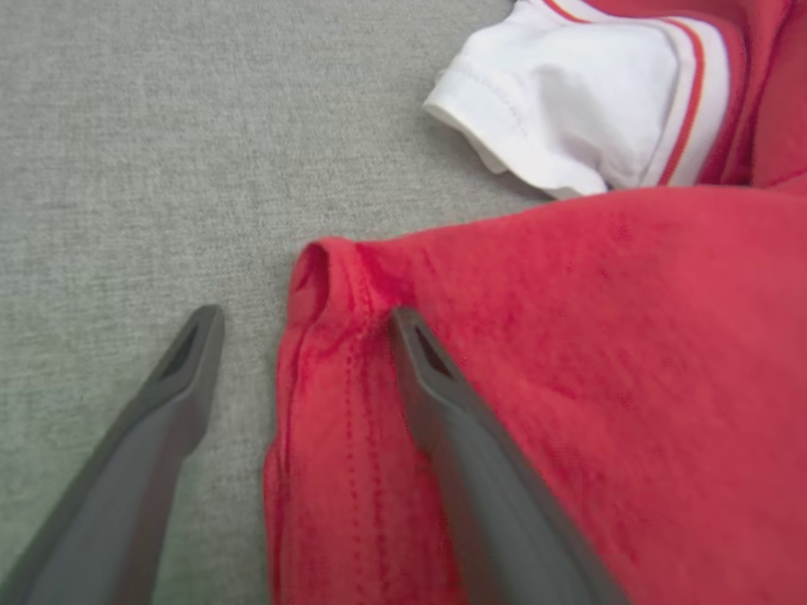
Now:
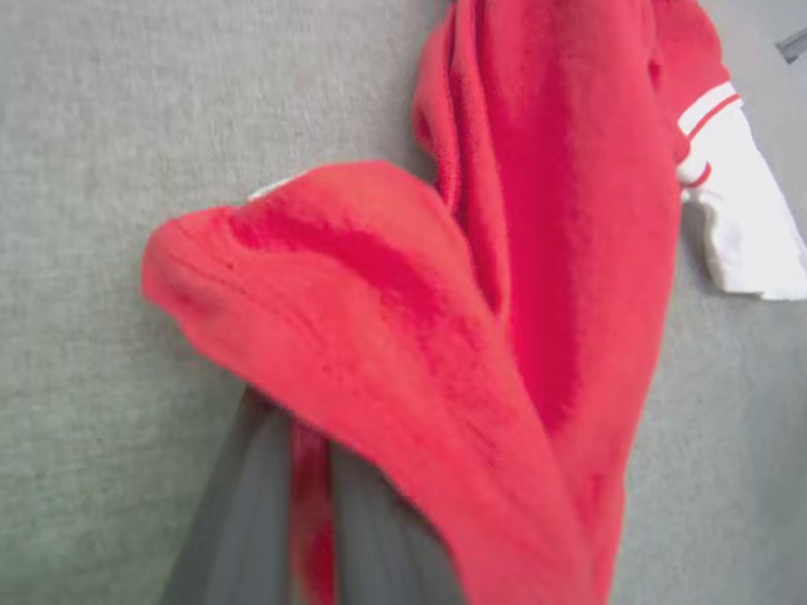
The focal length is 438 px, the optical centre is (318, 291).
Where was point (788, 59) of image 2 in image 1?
out of view
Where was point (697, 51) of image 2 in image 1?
out of view
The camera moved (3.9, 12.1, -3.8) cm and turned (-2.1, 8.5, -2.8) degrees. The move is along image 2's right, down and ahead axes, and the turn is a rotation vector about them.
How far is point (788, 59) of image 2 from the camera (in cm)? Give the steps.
Same point in image 1: out of view, so can't triangulate
Estimated depth ≈ 37.2 cm
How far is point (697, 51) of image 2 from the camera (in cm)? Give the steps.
Same point in image 1: out of view, so can't triangulate
Estimated depth ≈ 22.6 cm
